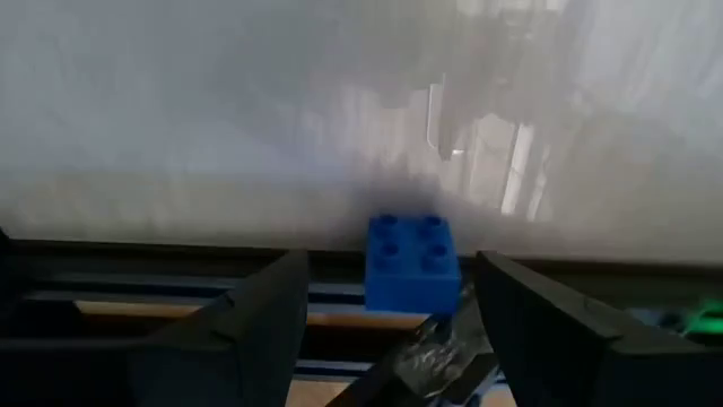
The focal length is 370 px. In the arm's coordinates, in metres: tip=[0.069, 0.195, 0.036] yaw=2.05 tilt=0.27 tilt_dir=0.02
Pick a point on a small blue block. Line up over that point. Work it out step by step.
Small blue block: at (412, 280)
Going straight down, the gripper lands at: (403, 194)
Error right in the picture ≈ 0.005 m
Error up in the picture ≈ -0.016 m
Picture right, in the arm's axes = (cos(yaw), sin(yaw)) = (cos(2.05), sin(2.05)) = (-0.461, 0.887)
Picture up, in the arm's axes = (-sin(yaw), cos(yaw)) = (-0.887, -0.461)
Move = error right * picture right + error up * picture up = 0.005 * (-0.461, 0.887) + (-0.016) * (-0.887, -0.461) = (0.012, 0.012) m
Target = tip + move = (0.069, 0.195) + (0.012, 0.012) = (0.081, 0.207) m
Length of the move = sqrt(0.012^2 + 0.012^2) = 0.017 m
Lined up already (within 0.02 m)? 0.017 < 0.02, so yes
